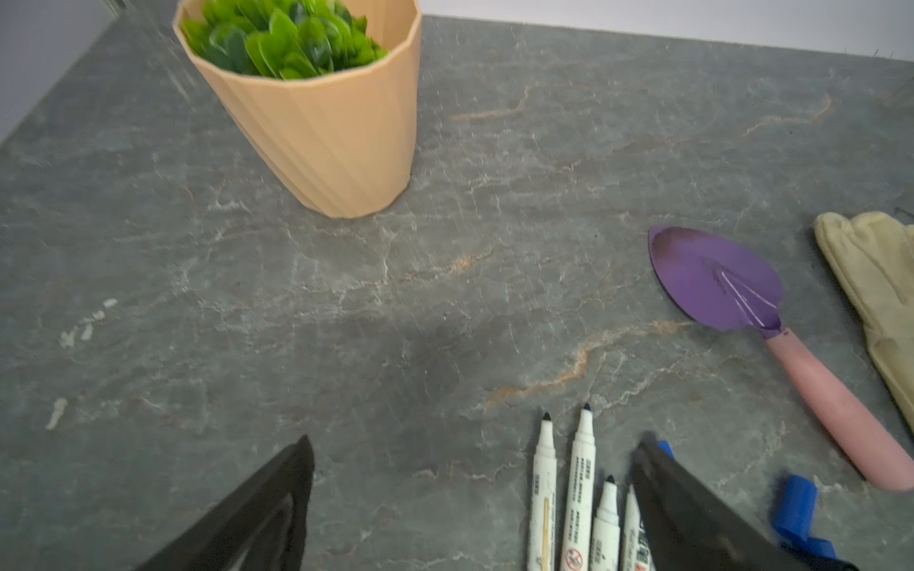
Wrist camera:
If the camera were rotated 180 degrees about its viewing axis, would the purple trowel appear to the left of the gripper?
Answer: yes
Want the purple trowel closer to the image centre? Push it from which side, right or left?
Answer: right
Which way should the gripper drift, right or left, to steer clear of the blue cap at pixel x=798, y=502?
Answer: left
